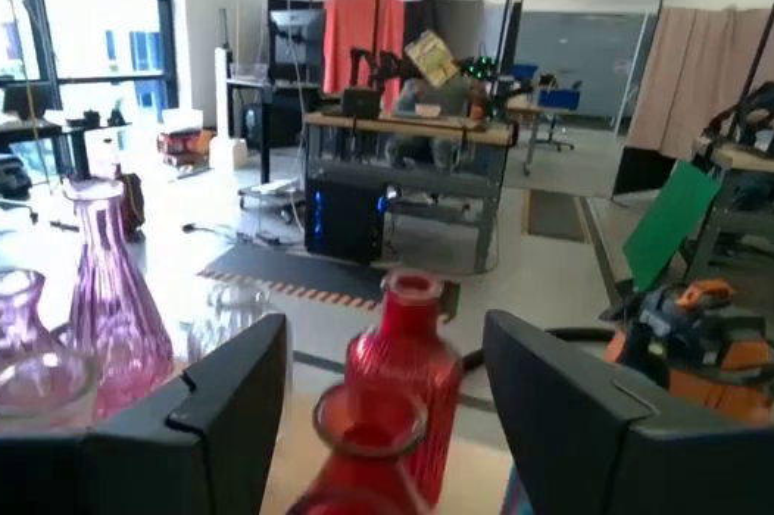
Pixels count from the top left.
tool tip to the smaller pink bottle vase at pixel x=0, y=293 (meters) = 0.221
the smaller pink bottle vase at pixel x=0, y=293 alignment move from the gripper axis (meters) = left: 0.181 / down: 0.047
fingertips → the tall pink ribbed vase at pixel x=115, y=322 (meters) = 0.256
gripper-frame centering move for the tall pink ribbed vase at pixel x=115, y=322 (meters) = left: 0.159 / down: 0.097
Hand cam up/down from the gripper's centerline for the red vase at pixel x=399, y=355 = down
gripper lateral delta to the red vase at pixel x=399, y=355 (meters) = right: 0.016
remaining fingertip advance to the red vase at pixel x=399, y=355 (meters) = 0.098
